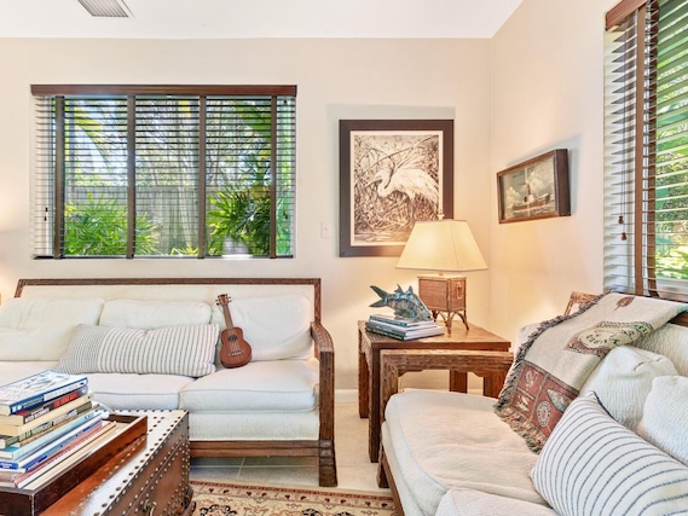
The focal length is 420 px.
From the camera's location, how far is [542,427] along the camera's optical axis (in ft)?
4.37

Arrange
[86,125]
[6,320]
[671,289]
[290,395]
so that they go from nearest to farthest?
[671,289] < [290,395] < [6,320] < [86,125]

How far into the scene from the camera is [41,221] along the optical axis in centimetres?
290

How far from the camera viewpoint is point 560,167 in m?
1.99

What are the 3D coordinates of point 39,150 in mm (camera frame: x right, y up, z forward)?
(-2065, 730, 2882)

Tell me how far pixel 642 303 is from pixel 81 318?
274 centimetres

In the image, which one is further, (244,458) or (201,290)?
(201,290)

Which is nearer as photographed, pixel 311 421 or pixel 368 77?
pixel 311 421

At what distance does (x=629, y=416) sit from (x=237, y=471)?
1.69 metres

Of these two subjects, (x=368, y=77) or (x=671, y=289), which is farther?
(x=368, y=77)

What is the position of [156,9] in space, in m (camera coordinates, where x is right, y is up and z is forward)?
(-1.11, 1.47, 2.50)

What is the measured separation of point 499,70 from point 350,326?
1.98 metres

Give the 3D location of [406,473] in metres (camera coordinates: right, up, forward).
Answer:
(0.19, -0.64, 1.23)

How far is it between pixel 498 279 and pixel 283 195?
1.58 m

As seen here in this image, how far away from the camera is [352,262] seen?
113 inches

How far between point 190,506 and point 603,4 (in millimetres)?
2622

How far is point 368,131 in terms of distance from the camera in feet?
9.32

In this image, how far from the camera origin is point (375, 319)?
2.31 meters

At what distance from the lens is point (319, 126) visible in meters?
2.86

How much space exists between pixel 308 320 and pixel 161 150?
159 centimetres

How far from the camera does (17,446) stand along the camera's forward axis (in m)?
1.08

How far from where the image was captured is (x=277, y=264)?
2.89 metres

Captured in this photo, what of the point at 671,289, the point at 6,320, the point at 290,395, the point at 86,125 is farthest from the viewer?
the point at 86,125
